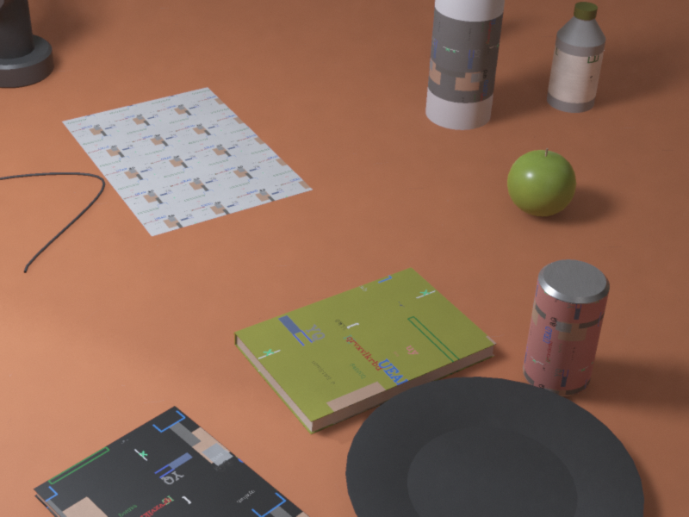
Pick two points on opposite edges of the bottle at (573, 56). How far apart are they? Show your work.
Physical span ≈ 6.3 cm
Endpoints: (554, 53), (601, 61)
Span in the image = √((601 - 554)² + (61 - 53)²) = 48 px
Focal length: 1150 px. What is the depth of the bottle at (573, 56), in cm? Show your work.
Distance from the camera = focal length · physical span / span in the image = 1150 · 6.3 / 48 = 150.9 cm
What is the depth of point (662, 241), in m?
1.331
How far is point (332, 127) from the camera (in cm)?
151.8
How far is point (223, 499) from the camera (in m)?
0.979
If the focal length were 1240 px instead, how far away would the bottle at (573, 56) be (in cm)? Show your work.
Distance from the camera = focal length · physical span / span in the image = 1240 · 6.3 / 48 = 162.8 cm
